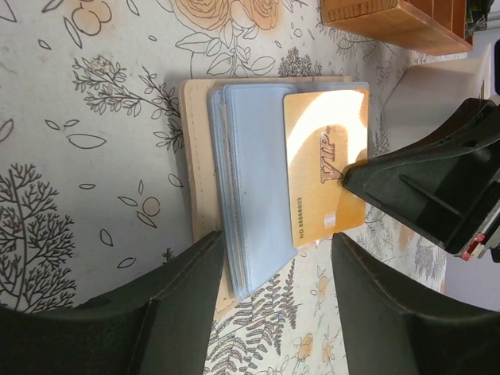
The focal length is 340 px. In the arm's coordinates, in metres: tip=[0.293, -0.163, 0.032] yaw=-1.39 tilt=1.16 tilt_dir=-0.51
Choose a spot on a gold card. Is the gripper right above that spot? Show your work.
Gold card: at (324, 115)
Where the gripper would land: (251, 233)
Error right in the image: about 0.047 m
Error up in the image: about 0.058 m
Image right, in the arm's axes = (cos(yaw), sin(yaw)) = (cos(-1.39), sin(-1.39)) = (0.180, -0.984)
Image up, in the arm's axes = (-sin(yaw), cos(yaw)) = (0.984, 0.180)
Move = error right * image right + error up * image up = 0.047 * (0.180, -0.984) + 0.058 * (0.984, 0.180) = (0.066, -0.036) m
Target = tip + move = (0.293, -0.163) + (0.066, -0.036) = (0.359, -0.199) m
Distance to move = sqrt(0.066^2 + (-0.036)^2) = 0.075 m
Lined up (within 0.02 m)? 0.075 >= 0.02, so no
